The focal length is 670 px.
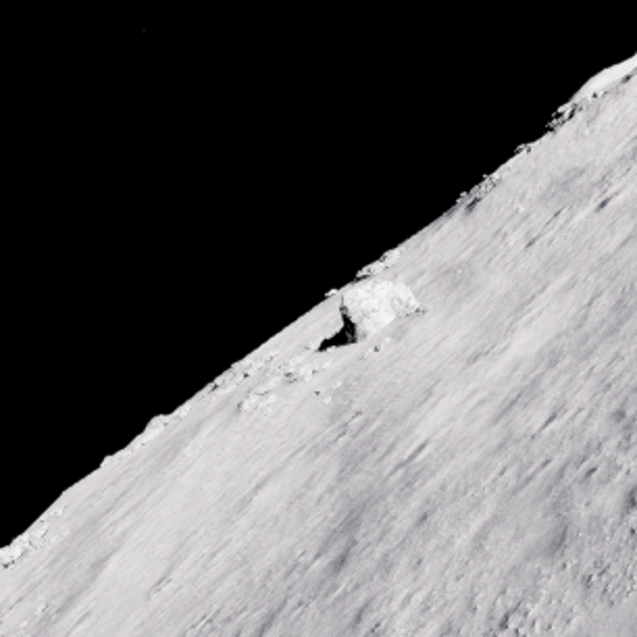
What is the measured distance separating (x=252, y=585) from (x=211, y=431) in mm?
16425

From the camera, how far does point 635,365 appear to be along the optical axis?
11564mm

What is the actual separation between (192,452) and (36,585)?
8559mm

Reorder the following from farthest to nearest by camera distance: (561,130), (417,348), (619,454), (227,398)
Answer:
1. (561,130)
2. (227,398)
3. (417,348)
4. (619,454)

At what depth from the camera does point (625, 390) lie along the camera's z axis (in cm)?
1104

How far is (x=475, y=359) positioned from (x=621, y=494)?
10.2 meters

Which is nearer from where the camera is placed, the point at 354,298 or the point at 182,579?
the point at 182,579

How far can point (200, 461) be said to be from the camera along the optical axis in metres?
28.3

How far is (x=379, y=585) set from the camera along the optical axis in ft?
37.2

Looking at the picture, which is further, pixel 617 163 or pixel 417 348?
pixel 617 163

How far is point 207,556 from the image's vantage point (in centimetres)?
1925

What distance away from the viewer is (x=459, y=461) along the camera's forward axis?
13.6 meters

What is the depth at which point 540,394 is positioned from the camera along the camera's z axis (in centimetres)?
1362

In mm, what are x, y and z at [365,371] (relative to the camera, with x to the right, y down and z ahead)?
(1803, 2124, 25214)

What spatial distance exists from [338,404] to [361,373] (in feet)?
6.70

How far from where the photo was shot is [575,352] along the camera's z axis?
559 inches

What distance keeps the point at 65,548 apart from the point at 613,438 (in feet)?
88.9

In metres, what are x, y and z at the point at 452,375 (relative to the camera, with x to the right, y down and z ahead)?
(3.83, 1.70, 18.79)

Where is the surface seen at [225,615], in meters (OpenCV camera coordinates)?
(-2.16, 7.01, 15.18)

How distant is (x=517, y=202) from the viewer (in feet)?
114

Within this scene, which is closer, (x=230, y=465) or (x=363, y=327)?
(x=230, y=465)

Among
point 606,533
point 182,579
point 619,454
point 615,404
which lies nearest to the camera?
point 606,533

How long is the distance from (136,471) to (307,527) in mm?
19905
